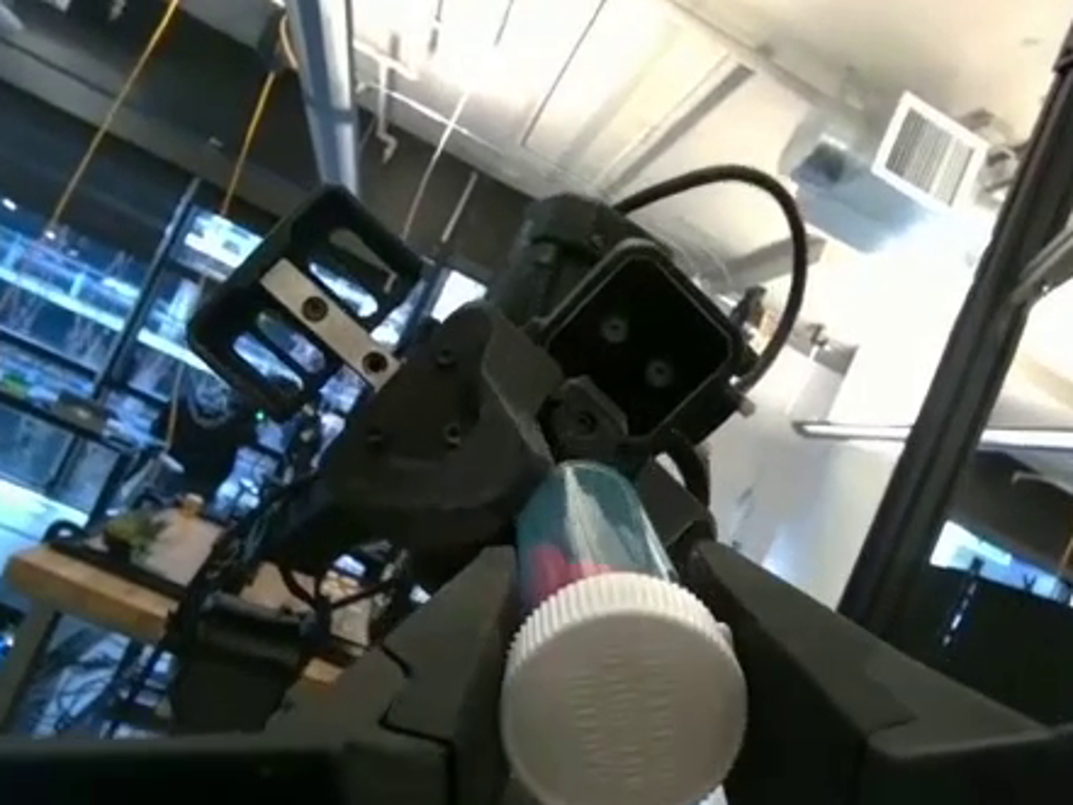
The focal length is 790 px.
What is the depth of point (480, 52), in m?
3.687
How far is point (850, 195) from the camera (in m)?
2.824
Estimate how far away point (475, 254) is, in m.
4.921
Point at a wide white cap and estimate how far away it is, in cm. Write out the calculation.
Pixel: (624, 684)
Endpoints: (502, 701), (745, 701)
Size in the image = 745 - 502 = 243 px
True size ≈ 2.5 cm
Distance = focal length × true size / size in the image = 790 × 2.5 / 243 = 8.1 cm
